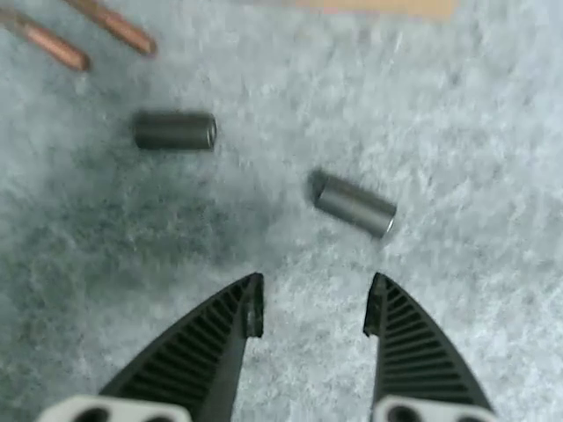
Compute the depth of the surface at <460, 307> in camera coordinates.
17.8 cm
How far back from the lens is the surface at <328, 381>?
17.3 cm
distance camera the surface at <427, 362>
9.4 cm
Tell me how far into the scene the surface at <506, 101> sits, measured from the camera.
20.2 cm
